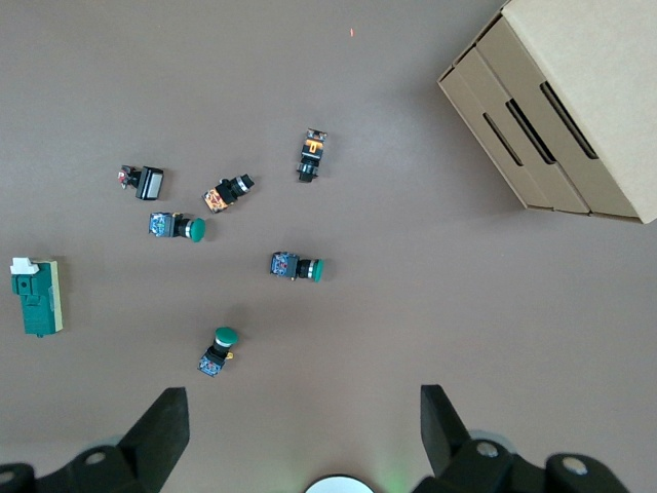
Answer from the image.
(1) Tell me if pixel (357, 316) is nearer to the camera than 10 inches.
Solution: no
(2) In this picture, how far from the camera is pixel (230, 225)? [inches] Round it.
Solution: 25
(3) Depth of pixel (99, 313) from the viewer? [inches] Round it.
Solution: 26
(4) what is distance of pixel (42, 420) to the camera
[inches] Round it.
Solution: 28
(5) Let me know the depth of pixel (250, 463). [inches] Round it.
Solution: 28
(6) Camera distance of pixel (354, 169)? [inches] Round it.
Solution: 24
(7) How far does pixel (626, 239) lie from the point of view of this shot? [inches] Round it.
Solution: 25
